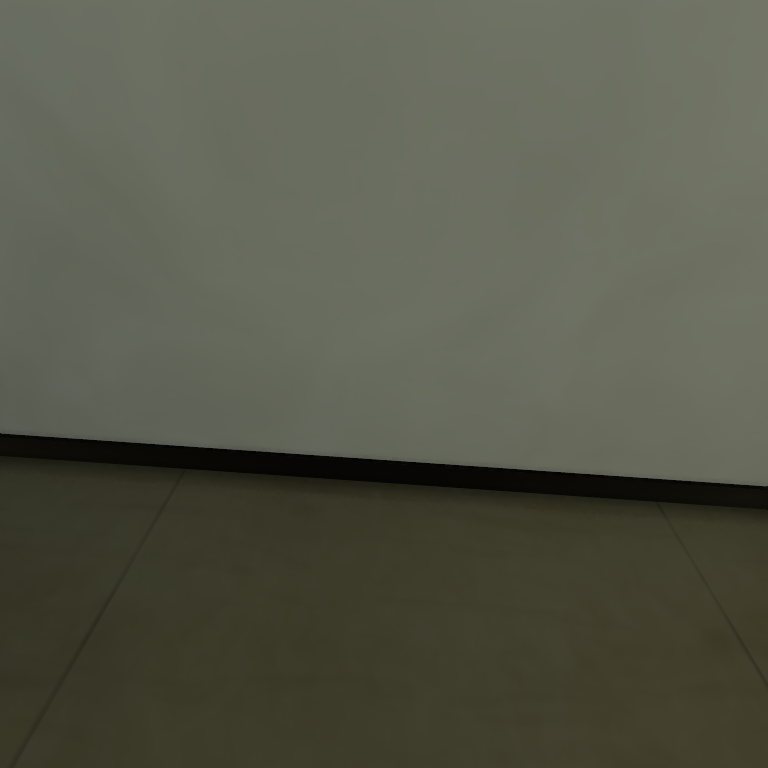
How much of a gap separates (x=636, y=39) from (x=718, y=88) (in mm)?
98

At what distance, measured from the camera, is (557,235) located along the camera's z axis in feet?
1.30

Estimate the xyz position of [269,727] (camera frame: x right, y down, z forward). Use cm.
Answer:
(-17.8, 53.5, 49.5)

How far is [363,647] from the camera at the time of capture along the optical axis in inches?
22.43

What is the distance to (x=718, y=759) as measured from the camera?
19.26 inches

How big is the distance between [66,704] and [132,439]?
461mm

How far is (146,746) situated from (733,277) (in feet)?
3.51

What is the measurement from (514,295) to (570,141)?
0.18 metres

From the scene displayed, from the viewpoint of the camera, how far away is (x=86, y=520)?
0.71 m

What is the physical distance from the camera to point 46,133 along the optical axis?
35.4 cm

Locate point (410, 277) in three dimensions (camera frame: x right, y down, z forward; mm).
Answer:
(37, -149, 445)

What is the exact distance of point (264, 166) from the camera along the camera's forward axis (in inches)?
14.35

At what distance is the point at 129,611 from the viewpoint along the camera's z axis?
594mm

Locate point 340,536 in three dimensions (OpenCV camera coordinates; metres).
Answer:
(-0.097, 0.340, 0.708)

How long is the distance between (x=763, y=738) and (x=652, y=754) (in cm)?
19.3

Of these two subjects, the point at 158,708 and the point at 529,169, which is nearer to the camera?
the point at 529,169

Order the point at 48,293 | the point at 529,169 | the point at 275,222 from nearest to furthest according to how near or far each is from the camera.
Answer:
the point at 529,169
the point at 275,222
the point at 48,293

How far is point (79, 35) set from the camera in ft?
0.99

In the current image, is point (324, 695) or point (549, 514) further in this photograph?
point (549, 514)

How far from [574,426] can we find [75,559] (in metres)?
1.05

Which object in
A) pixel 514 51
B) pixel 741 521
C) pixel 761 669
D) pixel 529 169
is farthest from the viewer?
pixel 741 521

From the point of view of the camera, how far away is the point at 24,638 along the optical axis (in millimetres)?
560
